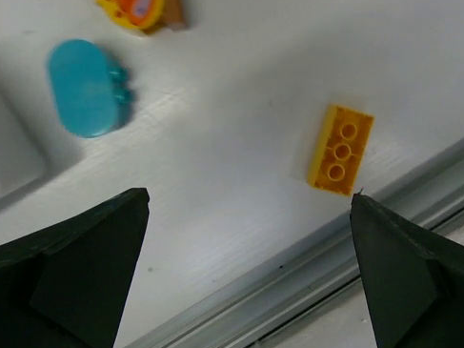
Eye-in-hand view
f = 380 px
Operator: To tow the yellow brick @ (341,148) further from the centre of the photo, which side of it should the rope be tied to, right or left?
Robot: Right.
Operator: Gripper's leading side when heading for the yellow brick @ (341,148), camera view: left or right?
Robot: Right.
